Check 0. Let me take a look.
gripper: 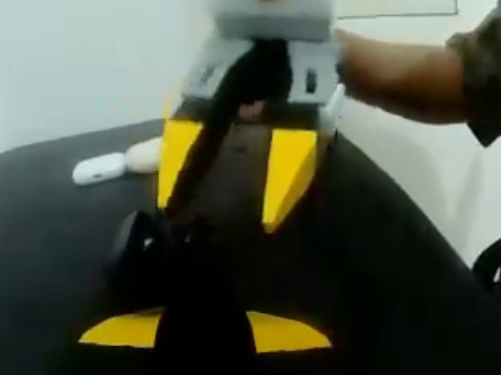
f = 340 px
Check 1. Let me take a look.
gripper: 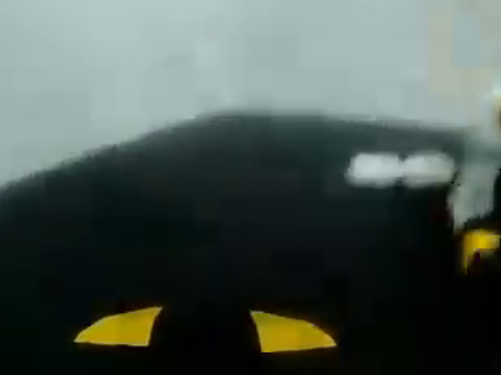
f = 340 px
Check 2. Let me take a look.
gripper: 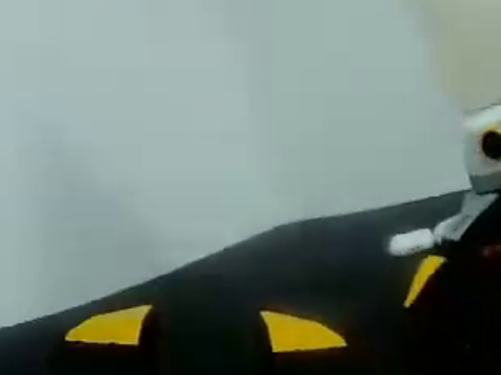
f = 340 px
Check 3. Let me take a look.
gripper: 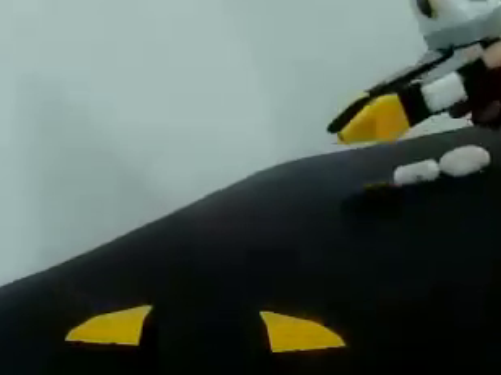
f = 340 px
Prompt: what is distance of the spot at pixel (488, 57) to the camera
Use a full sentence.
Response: The spot at pixel (488, 57) is at a depth of 203 millimetres.

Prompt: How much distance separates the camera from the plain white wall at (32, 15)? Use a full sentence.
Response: Along the camera's viewing axis, the plain white wall at (32, 15) is 434 millimetres out.

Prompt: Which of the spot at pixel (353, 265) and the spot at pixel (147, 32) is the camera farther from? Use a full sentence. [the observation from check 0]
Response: Between the spot at pixel (353, 265) and the spot at pixel (147, 32), the greater distance from the camera belongs to the spot at pixel (147, 32).

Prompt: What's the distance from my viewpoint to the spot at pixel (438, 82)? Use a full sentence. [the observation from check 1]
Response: The camera is separated from the spot at pixel (438, 82) by 603 millimetres.

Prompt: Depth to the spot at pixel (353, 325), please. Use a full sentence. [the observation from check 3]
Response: Measured from the camera, the spot at pixel (353, 325) is 172 millimetres away.

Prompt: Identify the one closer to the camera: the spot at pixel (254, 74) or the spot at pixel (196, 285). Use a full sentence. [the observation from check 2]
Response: Measured from the camera, the closer of the spot at pixel (254, 74) and the spot at pixel (196, 285) is the spot at pixel (196, 285).

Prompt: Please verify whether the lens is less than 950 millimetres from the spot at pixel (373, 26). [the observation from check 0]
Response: Yes.

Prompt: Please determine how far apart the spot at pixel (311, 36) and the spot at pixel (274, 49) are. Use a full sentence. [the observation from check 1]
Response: The estimated distance from the spot at pixel (274, 49) to the spot at pixel (311, 36) is 100 millimetres.

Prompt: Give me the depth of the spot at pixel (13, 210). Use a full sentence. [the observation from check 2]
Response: The scene depth at the spot at pixel (13, 210) is 430 millimetres.

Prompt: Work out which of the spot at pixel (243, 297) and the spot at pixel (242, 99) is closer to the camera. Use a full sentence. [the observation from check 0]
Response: Looking at the spot at pixel (243, 297) and the spot at pixel (242, 99), the camera sits closer to the spot at pixel (243, 297).

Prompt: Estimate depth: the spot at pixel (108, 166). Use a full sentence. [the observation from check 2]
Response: The z-distance from the camera to the spot at pixel (108, 166) is 572 millimetres.

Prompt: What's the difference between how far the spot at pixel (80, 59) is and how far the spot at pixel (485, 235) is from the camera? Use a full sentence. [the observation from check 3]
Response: The range offset of the spot at pixel (80, 59) beyond the spot at pixel (485, 235) is 305 millimetres.

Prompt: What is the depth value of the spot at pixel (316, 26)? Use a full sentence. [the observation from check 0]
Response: In camera coordinates, the spot at pixel (316, 26) has a depth of 192 millimetres.

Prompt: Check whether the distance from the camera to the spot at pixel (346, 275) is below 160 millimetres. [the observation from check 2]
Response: No.

